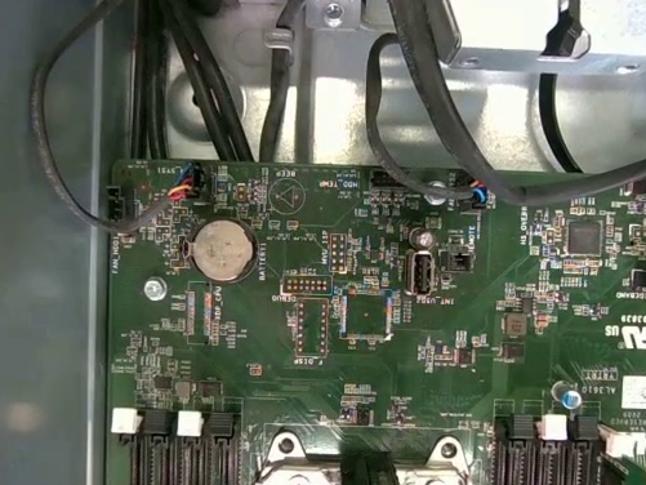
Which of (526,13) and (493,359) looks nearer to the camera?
(526,13)

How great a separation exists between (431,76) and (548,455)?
0.437 ft

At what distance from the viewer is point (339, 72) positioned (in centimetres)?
19.0

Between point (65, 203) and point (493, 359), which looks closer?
point (65, 203)

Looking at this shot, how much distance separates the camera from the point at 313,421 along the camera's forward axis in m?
0.17

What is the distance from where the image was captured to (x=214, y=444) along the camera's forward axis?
0.548 ft

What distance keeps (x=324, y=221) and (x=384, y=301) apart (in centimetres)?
3.4

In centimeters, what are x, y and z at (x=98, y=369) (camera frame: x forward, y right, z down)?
(17.2, -7.6, 4.3)

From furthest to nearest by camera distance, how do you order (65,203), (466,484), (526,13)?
(466,484)
(65,203)
(526,13)

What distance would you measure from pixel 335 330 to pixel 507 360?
0.06 m

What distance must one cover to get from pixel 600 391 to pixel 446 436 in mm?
56

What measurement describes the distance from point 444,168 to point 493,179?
38 millimetres

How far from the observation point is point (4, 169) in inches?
4.96

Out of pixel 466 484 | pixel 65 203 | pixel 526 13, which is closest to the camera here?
pixel 526 13

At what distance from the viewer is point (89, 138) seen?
0.17 m

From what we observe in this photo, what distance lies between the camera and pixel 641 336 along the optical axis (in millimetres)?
172

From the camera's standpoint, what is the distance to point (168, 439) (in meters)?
0.17

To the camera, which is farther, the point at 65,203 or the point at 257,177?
the point at 257,177

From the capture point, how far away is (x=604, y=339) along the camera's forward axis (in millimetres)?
172

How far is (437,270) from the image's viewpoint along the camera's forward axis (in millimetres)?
173

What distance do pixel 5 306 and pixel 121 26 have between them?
0.355ft

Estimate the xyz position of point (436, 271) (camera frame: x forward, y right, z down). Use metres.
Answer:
(0.173, 0.039, 0.010)

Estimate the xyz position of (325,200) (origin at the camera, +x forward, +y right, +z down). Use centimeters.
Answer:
(17.5, 0.1, -1.4)
